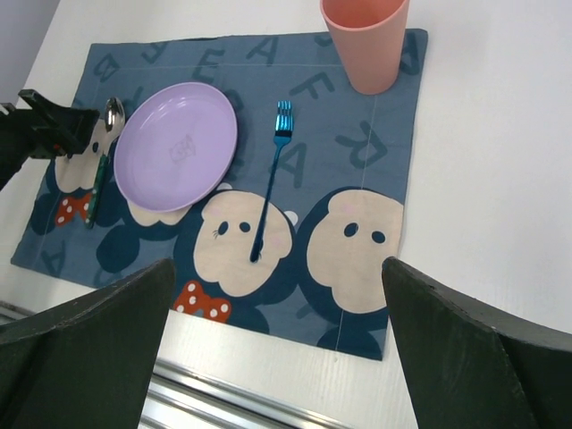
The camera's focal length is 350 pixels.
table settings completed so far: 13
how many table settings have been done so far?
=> 13 table settings
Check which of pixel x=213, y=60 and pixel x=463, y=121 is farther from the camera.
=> Pixel x=213, y=60.
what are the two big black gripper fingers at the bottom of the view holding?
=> nothing
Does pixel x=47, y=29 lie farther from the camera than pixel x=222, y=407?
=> Yep.
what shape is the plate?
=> round
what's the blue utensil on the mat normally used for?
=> picking up food to eat
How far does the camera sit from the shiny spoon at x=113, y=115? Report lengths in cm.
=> About 55.4 cm.
